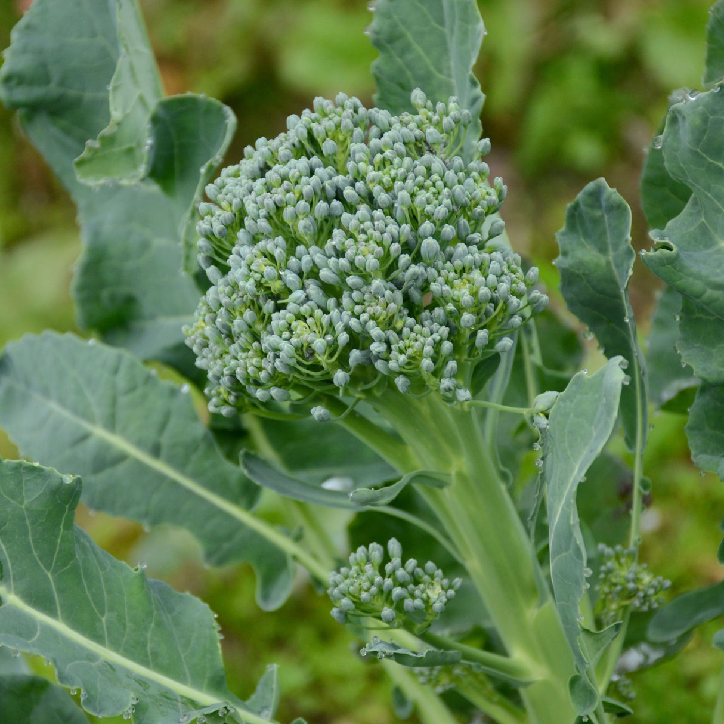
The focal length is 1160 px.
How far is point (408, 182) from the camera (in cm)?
32.9
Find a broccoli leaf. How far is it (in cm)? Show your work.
Location: (562, 481)
Edge pixels: (580, 713), (582, 374)
Size in the image = √((582 − 580)² + (713 − 374)²) = 339 px
True size ≈ 9.0 cm
Depth = focal length × true size / size in the image = 1160 × 9.0 / 339 = 30.8 cm
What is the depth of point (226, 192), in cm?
34.8
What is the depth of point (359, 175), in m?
0.337
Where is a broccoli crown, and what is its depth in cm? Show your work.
Location: (354, 257)
Edge pixels: (189, 336), (504, 191)
Size in the image = √((504 − 189)² + (336 − 191)²) = 347 px
True size ≈ 10.0 cm
Depth = focal length × true size / size in the image = 1160 × 10.0 / 347 = 33.4 cm
